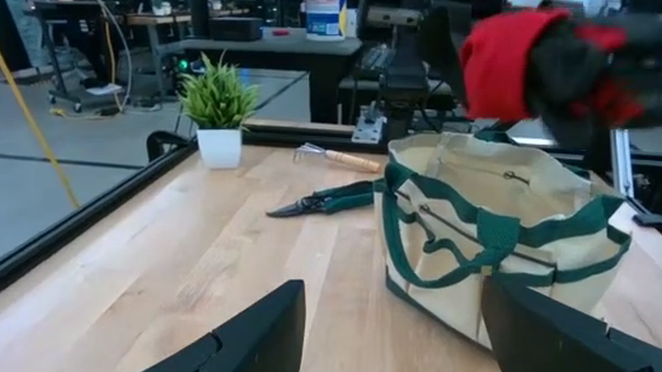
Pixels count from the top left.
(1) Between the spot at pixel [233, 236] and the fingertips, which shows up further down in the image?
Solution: the fingertips
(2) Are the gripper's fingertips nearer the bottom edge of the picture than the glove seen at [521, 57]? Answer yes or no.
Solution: yes
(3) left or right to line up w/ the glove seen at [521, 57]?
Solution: right
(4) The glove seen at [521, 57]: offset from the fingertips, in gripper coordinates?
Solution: 0.094 m right; 0.064 m up; 0.177 m forward
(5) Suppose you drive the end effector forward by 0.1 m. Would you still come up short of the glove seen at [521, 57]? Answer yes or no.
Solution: yes
